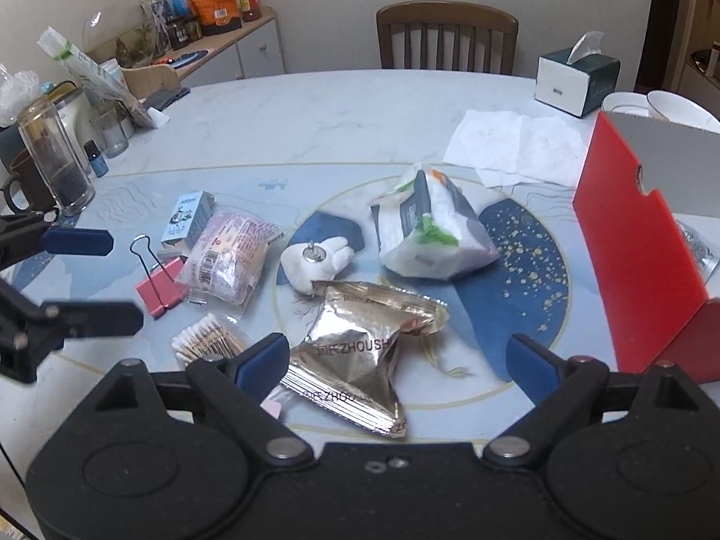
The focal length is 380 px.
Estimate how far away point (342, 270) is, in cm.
31.3
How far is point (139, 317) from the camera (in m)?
0.155
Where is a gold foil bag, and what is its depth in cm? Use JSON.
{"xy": [356, 355], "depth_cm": 21.7}
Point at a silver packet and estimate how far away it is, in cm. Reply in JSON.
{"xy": [700, 251], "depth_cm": 28.7}
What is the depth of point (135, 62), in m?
0.753
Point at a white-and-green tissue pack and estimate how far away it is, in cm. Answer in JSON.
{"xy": [433, 233], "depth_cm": 27.1}
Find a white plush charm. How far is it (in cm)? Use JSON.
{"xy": [316, 264], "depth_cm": 28.5}
